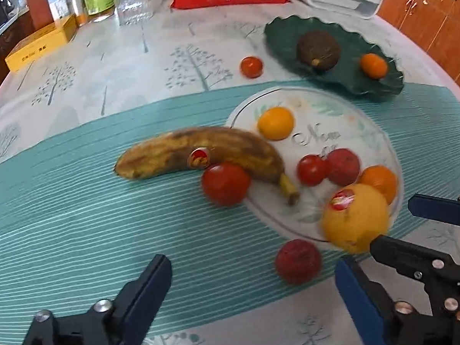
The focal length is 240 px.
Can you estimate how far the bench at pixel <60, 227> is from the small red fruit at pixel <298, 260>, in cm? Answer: 20.6 centimeters
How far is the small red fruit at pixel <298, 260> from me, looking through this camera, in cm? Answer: 15.2 centimeters
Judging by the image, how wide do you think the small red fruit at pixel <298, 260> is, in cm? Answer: 3.3 centimeters
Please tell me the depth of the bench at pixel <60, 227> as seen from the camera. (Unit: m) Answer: 0.162 meters
